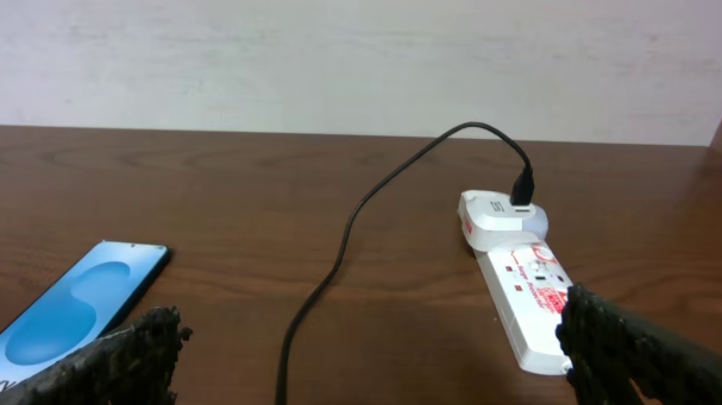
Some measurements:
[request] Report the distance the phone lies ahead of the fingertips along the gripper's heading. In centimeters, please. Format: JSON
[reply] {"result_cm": 16}
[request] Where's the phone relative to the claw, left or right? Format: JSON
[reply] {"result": "left"}
